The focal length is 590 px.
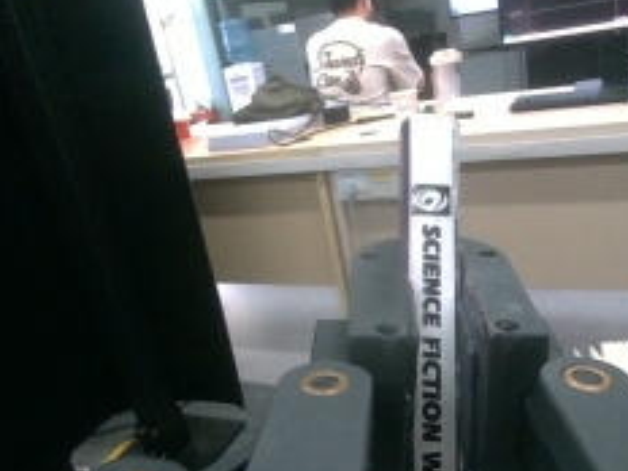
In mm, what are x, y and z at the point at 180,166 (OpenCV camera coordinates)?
(-284, -148, 1299)

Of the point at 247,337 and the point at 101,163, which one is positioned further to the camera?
the point at 247,337

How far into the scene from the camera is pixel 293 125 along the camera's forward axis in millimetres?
1691

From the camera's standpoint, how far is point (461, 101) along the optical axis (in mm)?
1717

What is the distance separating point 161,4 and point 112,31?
3900 mm

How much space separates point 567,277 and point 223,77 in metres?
4.231

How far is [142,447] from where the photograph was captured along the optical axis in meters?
1.620

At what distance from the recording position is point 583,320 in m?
1.835

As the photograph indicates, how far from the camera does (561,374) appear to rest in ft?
0.230

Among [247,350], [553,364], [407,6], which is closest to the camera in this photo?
[553,364]

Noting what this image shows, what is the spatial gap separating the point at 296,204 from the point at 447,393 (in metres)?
1.546

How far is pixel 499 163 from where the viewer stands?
134.0cm

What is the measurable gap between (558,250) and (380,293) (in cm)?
140.2

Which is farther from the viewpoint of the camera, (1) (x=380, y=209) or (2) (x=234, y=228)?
(2) (x=234, y=228)

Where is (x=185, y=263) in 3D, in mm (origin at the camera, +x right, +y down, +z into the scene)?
(-294, 67, 1396)

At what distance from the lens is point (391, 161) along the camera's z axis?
4.739ft

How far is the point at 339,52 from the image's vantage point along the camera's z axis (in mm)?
2181

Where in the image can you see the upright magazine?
[429,328]
